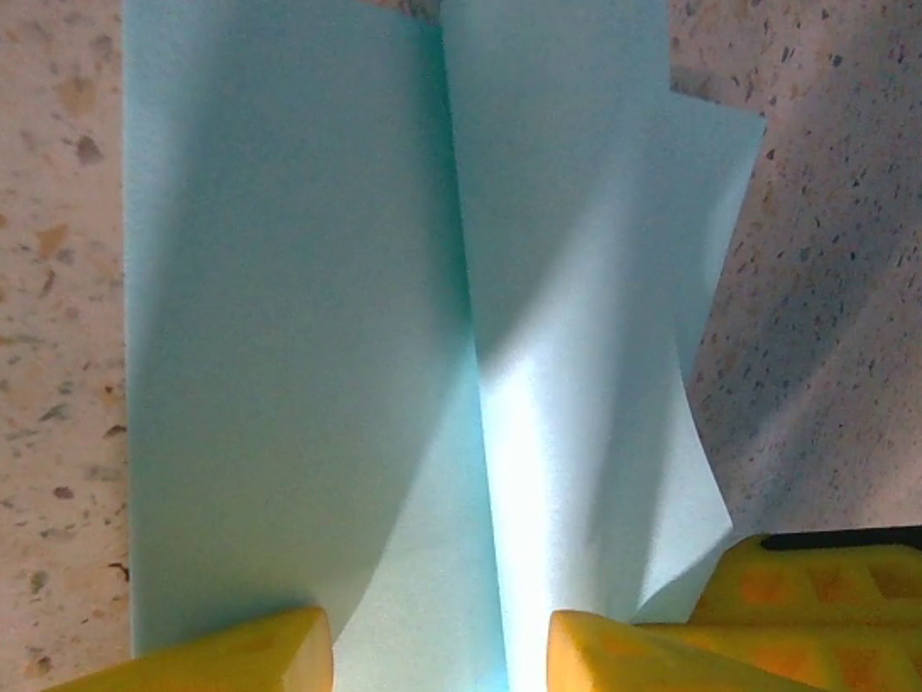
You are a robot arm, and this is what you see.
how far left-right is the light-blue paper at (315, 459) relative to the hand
left by 1.5cm
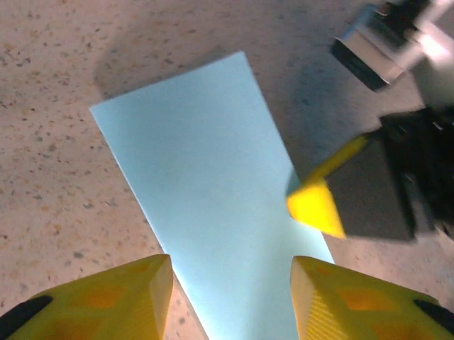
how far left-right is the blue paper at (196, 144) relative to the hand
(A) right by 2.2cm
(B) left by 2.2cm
B
